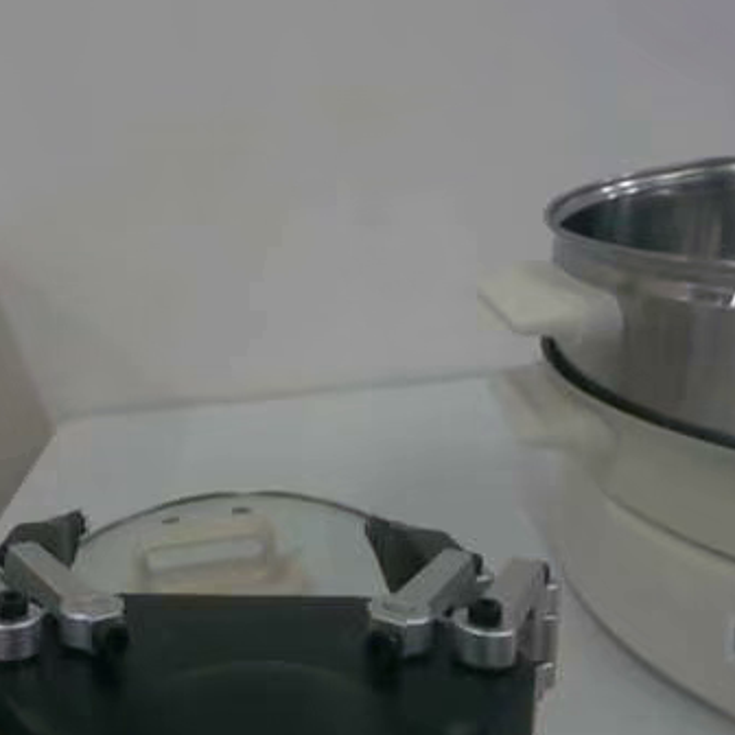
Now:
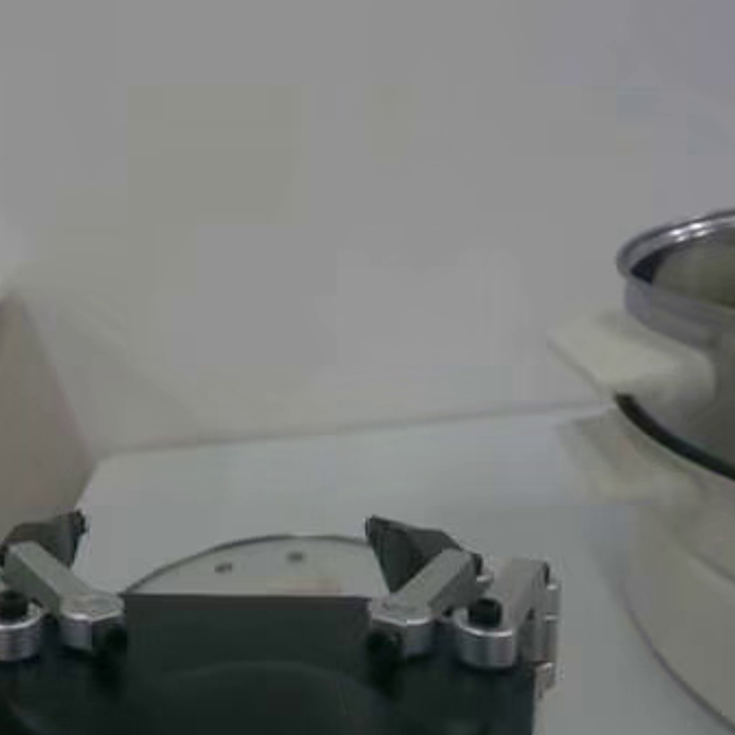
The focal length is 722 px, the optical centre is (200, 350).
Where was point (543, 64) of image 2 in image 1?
[497, 28]
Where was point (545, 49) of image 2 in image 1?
[499, 13]
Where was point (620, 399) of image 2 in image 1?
[545, 347]
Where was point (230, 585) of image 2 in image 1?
[177, 537]
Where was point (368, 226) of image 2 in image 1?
[324, 190]
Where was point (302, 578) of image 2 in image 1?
[243, 526]
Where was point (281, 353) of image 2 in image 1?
[238, 316]
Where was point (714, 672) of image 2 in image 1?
[627, 609]
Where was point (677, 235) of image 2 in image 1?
[607, 192]
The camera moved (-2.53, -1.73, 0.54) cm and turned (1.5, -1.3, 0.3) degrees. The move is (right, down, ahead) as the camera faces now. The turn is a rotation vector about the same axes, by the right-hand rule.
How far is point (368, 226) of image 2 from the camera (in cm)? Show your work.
Match in image 1: (324, 190)
Lens distortion: small
Without the rotation = (324, 190) rotated by (-1.5, 1.3, -0.3) degrees = (339, 208)
Disparity in x = 339 - 368 = -29 px
Pixels from centre = 339 - 200 = 139 px
Depth = (focal length * move right - pixels from centre * move ahead) / disparity = (722 * (-2.53) - 139 * 0.54) / (-29) = (-1826.66 - 75.06) / (-29) = -1901.72 / (-29) = 65.6 cm
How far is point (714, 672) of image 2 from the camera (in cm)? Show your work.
Match in image 1: (627, 609)
Lens distortion: too large to triangulate
Estimated depth: about 34.6 cm
